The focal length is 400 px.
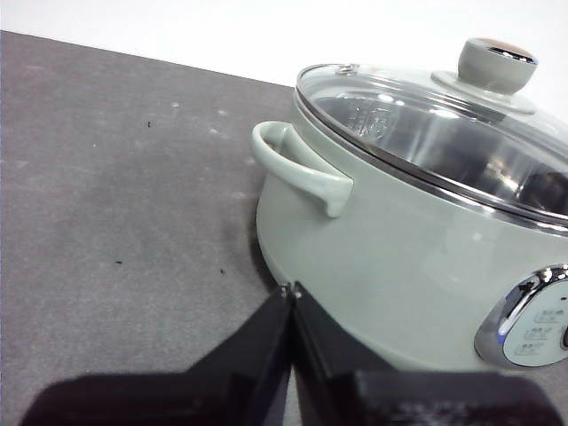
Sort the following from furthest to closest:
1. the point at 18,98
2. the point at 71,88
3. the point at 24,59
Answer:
the point at 24,59 → the point at 71,88 → the point at 18,98

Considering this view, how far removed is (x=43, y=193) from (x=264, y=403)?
12.86 inches

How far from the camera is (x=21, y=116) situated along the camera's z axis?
0.43 metres

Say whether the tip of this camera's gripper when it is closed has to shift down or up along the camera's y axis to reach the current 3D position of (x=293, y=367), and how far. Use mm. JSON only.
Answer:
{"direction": "down", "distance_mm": 18}

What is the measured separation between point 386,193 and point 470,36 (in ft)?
2.47

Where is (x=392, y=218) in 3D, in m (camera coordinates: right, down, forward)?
(0.053, 0.003, 0.208)

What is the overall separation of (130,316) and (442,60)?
794 mm

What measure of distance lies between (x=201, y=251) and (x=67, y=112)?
0.899 ft

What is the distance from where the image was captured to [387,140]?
1.175 feet

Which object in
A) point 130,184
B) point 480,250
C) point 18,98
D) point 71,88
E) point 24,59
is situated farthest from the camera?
point 24,59

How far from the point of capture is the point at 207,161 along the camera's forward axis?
0.45 m

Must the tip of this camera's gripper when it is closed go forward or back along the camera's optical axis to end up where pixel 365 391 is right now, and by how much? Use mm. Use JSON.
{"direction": "back", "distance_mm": 79}

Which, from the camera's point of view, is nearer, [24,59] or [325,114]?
[325,114]

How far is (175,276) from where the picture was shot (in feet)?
0.97

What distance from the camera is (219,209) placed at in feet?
1.24

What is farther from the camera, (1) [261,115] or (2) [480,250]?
(1) [261,115]

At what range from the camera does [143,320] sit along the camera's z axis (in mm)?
257

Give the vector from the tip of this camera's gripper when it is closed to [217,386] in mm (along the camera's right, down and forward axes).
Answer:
(-10, -3, -78)

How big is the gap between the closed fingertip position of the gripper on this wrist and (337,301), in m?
0.12

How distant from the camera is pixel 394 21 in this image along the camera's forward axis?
0.76 metres

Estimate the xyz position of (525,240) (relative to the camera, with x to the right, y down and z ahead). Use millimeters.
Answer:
(112, 13, 193)

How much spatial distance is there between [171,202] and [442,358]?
25.7cm

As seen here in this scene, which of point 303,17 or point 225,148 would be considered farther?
point 303,17

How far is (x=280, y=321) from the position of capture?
10.1cm

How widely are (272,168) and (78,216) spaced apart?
0.19m

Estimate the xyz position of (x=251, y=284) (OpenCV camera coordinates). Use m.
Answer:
(-0.030, 0.054, 0.307)

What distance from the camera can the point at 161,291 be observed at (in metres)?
0.28
